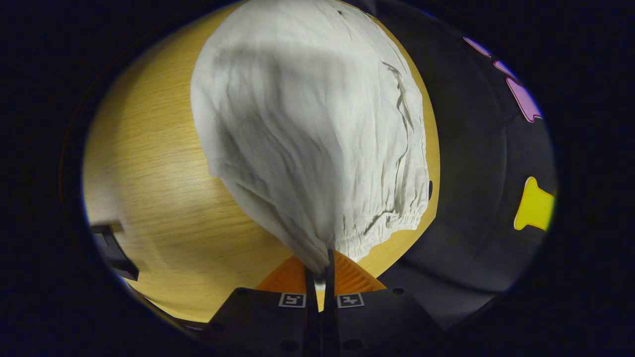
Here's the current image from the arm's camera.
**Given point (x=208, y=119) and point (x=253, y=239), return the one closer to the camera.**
It's point (x=208, y=119).

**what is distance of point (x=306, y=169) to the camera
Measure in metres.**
Its depth is about 0.12m.

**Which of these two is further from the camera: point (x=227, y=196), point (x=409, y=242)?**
I'd go with point (x=409, y=242).

